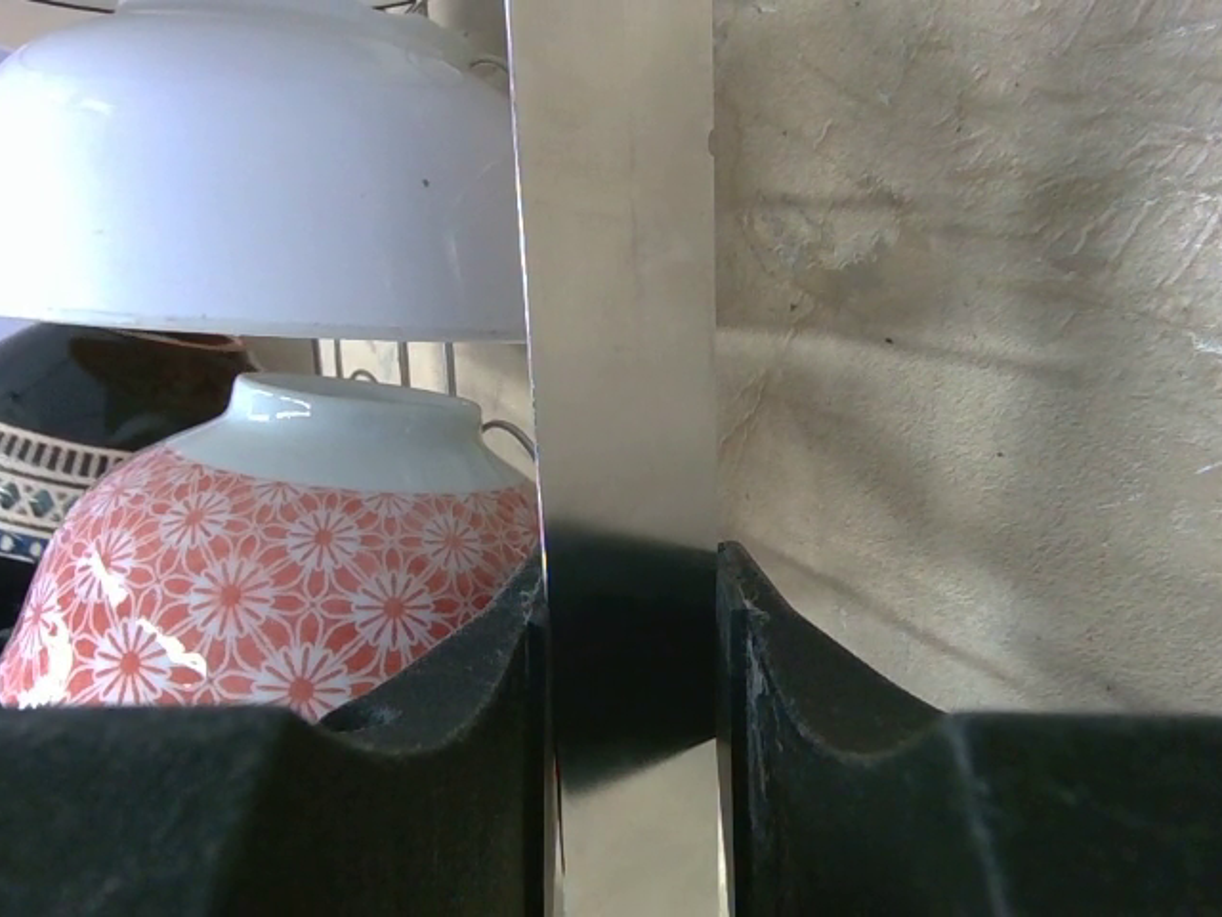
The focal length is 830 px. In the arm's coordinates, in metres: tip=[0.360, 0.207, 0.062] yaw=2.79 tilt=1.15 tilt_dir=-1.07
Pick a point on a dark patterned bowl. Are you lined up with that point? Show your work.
Dark patterned bowl: pixel (71, 396)
Going straight down, the gripper lands at: (837, 516)
Error right in the picture ≈ -0.156 m
Error up in the picture ≈ 0.015 m
Picture right, in the arm's axes = (cos(yaw), sin(yaw)) = (cos(2.79), sin(2.79)) = (-0.939, 0.344)
Picture up, in the arm's axes = (-sin(yaw), cos(yaw)) = (-0.344, -0.939)
Move = error right · picture right + error up · picture up = -0.156 · (-0.939, 0.344) + 0.015 · (-0.344, -0.939) = (0.141, -0.068) m
New position = tip + move = (0.360, 0.207) + (0.141, -0.068) = (0.501, 0.139) m
Length of the move = √(0.141² + (-0.068)²) = 0.157 m
Lined up (within 0.02 m)? 0.157 ≥ 0.02, so no
